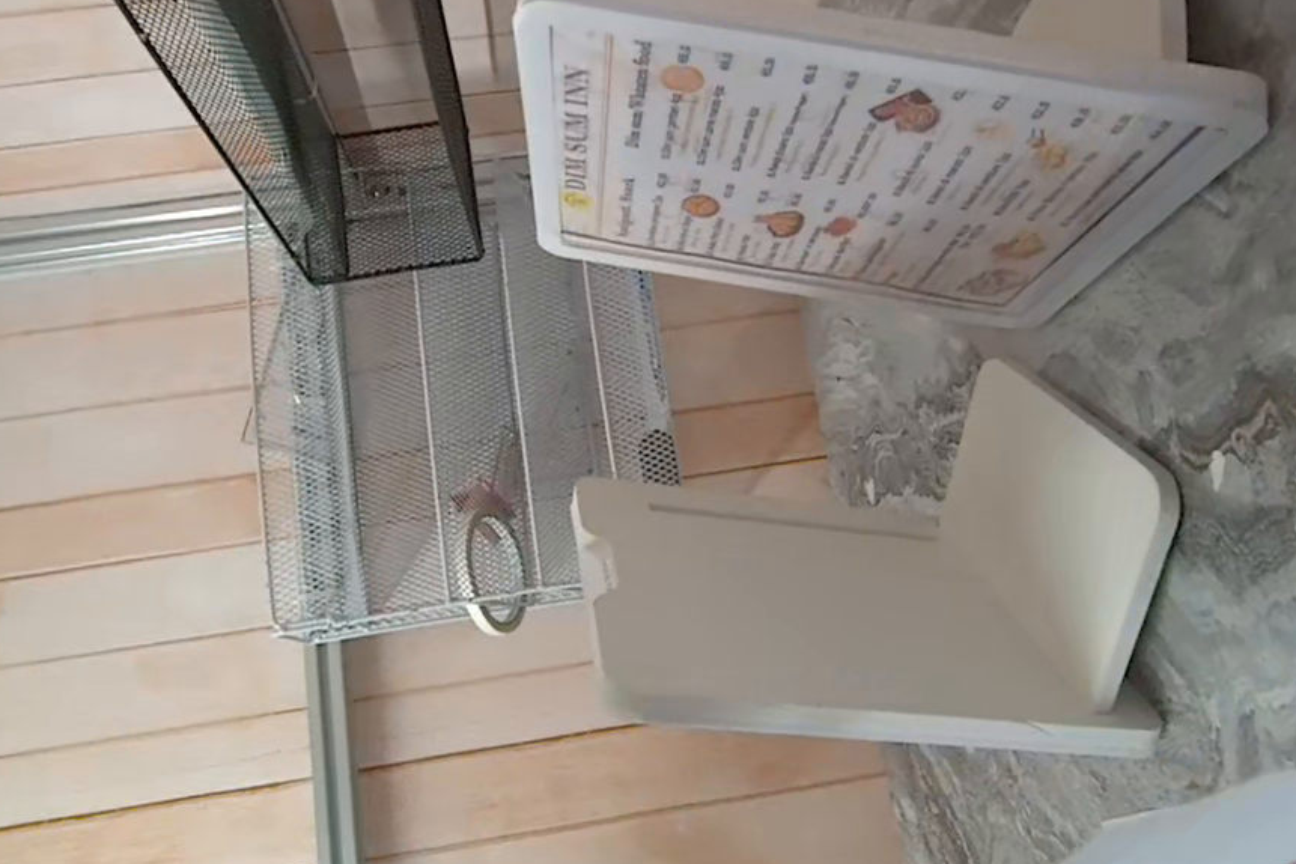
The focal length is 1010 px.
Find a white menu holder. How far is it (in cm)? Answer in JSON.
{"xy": [828, 622], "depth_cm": 41.7}
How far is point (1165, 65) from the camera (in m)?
0.285
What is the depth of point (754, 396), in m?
0.881
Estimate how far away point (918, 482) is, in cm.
62.9
